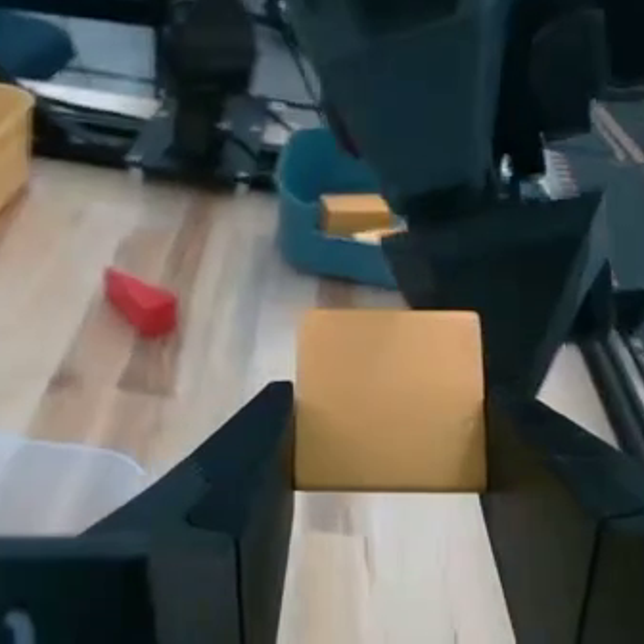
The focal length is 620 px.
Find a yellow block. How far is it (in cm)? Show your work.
Location: (388, 363)
Edge pixels: (390, 311), (390, 489)
Size in pixels = 489 - 311 = 178 px
Real size: about 2.9 cm
Distance = focal length * real size / size in pixels = 620 * 2.9 / 178 = 10.1 cm
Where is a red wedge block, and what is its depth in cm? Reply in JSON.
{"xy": [144, 301], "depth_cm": 45.4}
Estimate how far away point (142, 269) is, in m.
0.524
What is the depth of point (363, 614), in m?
0.335
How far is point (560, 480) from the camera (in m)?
0.069
